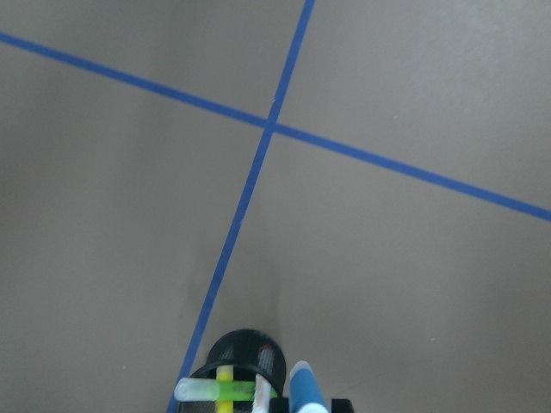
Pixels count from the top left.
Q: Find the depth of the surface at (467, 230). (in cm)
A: 39.8 cm
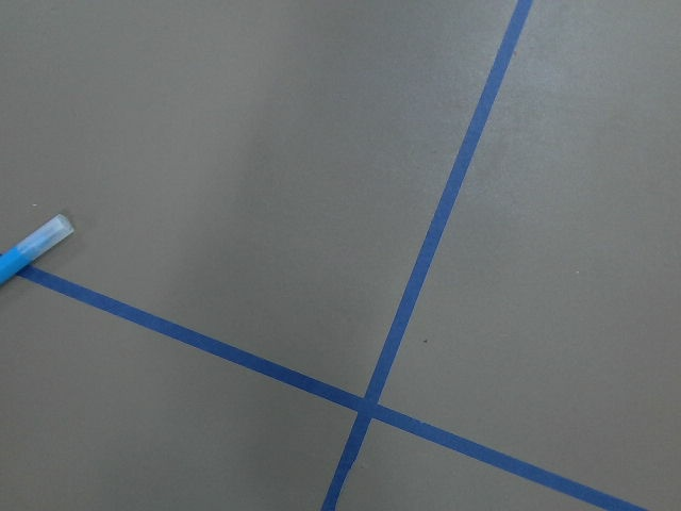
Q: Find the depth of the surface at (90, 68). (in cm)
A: 36.0 cm
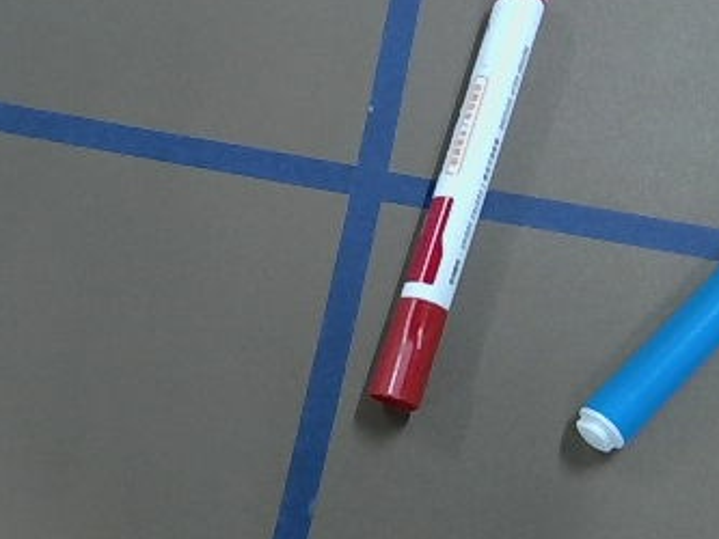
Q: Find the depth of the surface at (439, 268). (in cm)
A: 29.5 cm
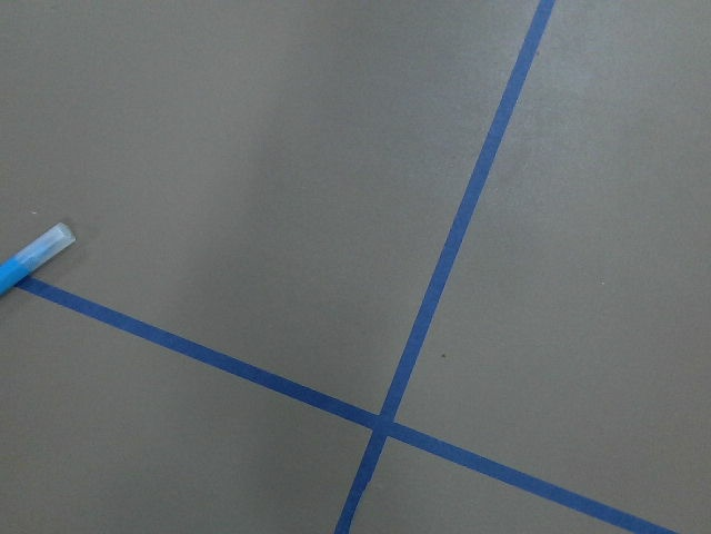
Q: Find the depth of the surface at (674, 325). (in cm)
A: 33.4 cm
